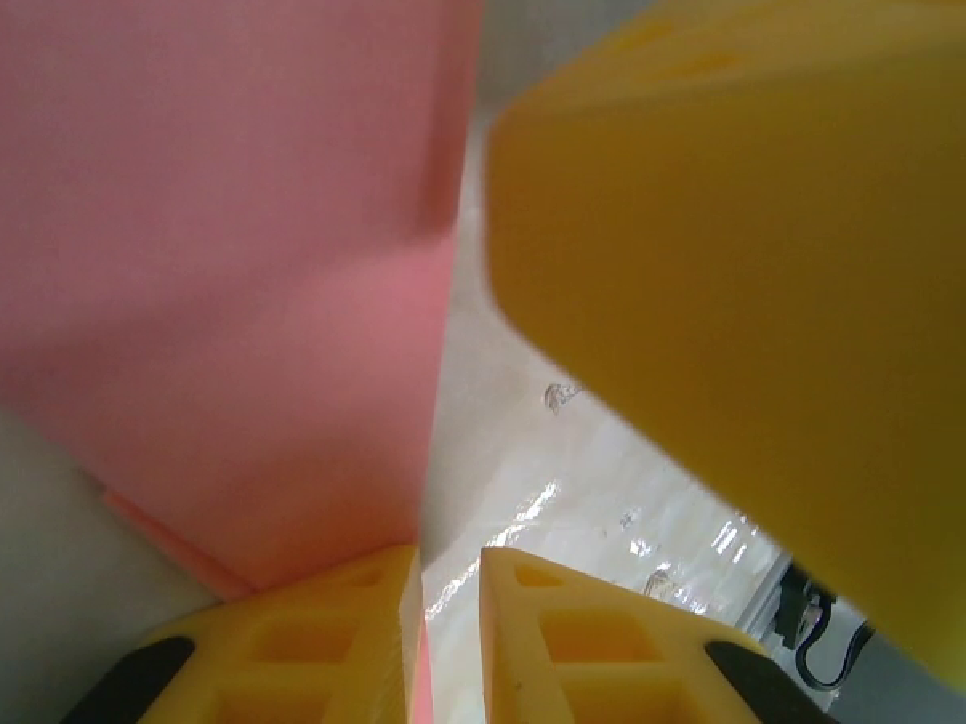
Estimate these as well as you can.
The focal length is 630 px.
gripper aim correction toward the pink paper sheet at (202,151): left: 2.2 cm, up: 6.3 cm
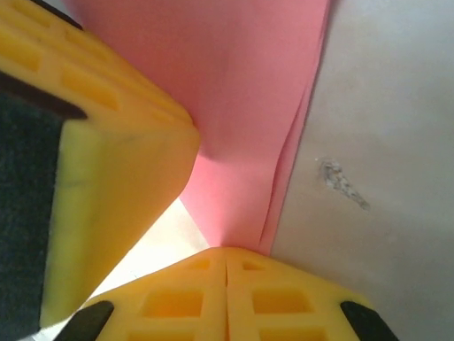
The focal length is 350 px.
gripper aim correction toward the pink paper sheet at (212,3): left: 0.4 cm, up: 6.5 cm
